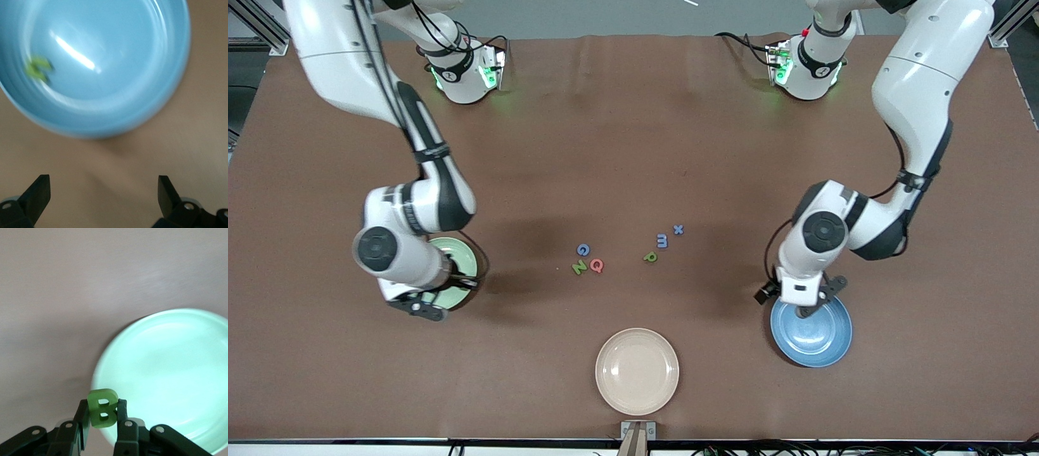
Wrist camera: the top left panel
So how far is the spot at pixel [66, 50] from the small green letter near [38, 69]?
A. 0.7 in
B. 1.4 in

B

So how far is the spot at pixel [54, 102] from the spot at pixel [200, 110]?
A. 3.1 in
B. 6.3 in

B

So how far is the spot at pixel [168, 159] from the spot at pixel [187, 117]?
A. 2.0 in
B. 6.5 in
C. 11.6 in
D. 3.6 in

A

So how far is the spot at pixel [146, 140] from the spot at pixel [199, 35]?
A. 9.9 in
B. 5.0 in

B

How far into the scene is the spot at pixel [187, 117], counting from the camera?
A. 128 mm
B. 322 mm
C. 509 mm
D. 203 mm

D

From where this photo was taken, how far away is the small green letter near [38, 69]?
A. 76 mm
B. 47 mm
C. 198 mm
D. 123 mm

C

